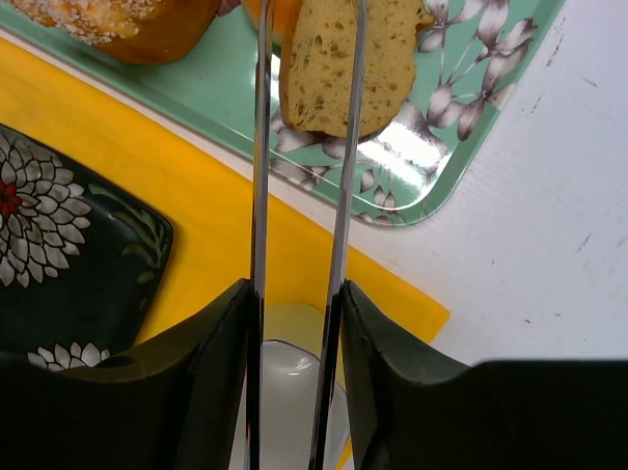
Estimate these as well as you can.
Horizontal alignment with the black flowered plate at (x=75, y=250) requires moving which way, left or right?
The answer is left.

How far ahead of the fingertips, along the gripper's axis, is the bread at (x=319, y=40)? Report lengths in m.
Around 0.157 m forward.

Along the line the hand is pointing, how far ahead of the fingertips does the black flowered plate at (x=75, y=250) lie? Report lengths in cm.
10.8 cm ahead.

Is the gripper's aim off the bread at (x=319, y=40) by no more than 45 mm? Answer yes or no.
yes

